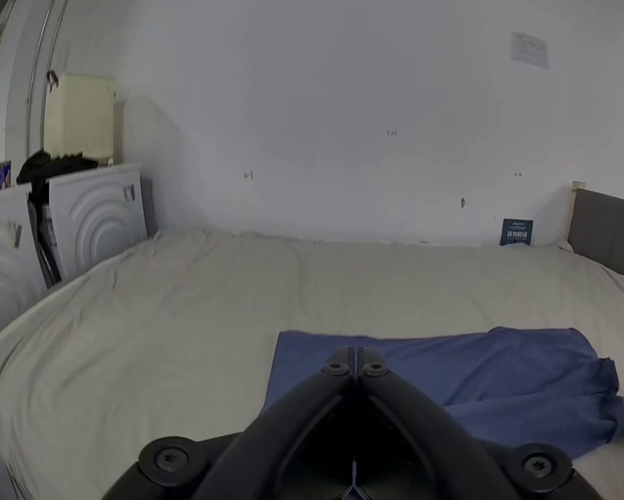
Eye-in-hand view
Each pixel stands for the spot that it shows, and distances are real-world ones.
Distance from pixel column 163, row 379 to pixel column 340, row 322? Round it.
37 centimetres
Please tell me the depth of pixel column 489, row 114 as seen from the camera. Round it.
90 centimetres
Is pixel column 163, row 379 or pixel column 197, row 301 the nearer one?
pixel column 163, row 379
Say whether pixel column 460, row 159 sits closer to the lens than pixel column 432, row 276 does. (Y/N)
N
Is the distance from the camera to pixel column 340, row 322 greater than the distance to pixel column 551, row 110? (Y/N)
N
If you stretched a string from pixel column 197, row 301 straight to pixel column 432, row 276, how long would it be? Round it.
67 centimetres
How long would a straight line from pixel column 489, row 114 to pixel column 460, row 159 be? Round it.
26 centimetres
